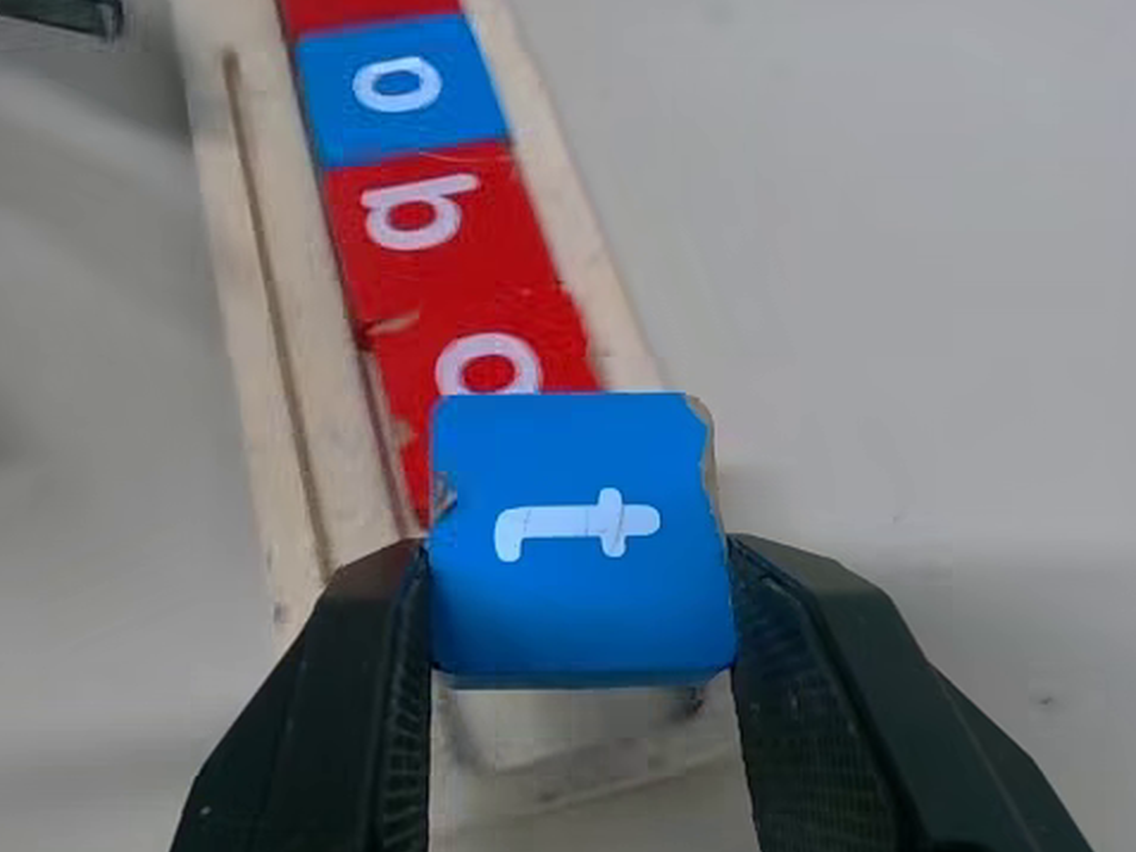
Prompt: To pick up the blue block @ (391, 89), how wide is it across? (Unit: mm) No need to be exact.
Response: 28

Prompt: Quick one: depth of the blue block @ (391, 89)? (Unit: mm) No need to be exact.
Response: 141

